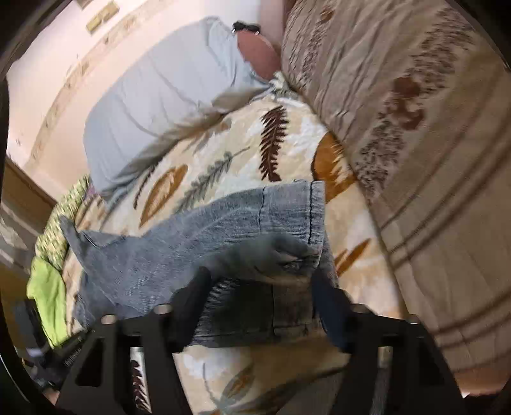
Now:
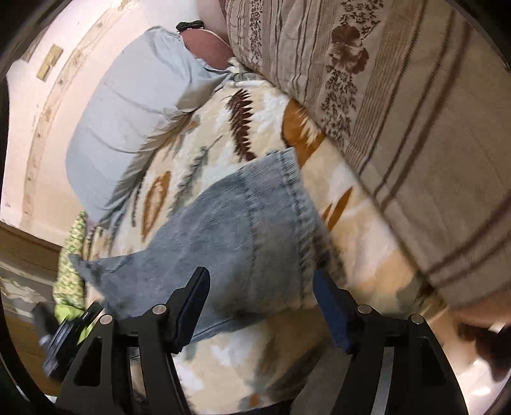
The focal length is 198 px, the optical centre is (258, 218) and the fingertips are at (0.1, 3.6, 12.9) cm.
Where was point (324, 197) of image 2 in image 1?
[340, 241]
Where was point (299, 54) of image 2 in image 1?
[352, 91]
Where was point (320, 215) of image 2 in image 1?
[332, 257]
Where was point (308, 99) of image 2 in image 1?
[349, 139]
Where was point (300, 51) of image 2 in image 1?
[355, 88]
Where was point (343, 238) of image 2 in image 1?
[348, 286]
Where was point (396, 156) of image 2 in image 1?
[424, 223]
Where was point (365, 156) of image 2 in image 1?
[392, 213]
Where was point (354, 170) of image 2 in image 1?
[376, 223]
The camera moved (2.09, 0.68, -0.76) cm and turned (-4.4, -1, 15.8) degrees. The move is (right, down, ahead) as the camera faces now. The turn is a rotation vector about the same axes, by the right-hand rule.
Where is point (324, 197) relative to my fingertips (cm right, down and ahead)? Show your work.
Same point in image 1: (340, 241)
Lens distortion: too large to triangulate
Depth by eye ≈ 19.9 cm
Right of the camera ≈ 6.9 cm
Down from the camera ≈ -2.2 cm
Offset = (right, down, depth) − fingertips = (6.9, -2.2, 19.9) − (0.1, 3.6, 12.9) = (6.8, -5.8, 7.0) cm
Between the fingers? no
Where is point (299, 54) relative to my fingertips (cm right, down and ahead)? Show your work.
Same point in image 1: (352, 91)
Lens distortion: too large to triangulate
Depth by eye ≈ 19.0 cm
Right of the camera ≈ 5.4 cm
Down from the camera ≈ -21.8 cm
Offset = (right, down, depth) − fingertips = (5.4, -21.8, 19.0) − (0.1, 3.6, 12.9) = (5.3, -25.4, 6.1) cm
Between the fingers? no
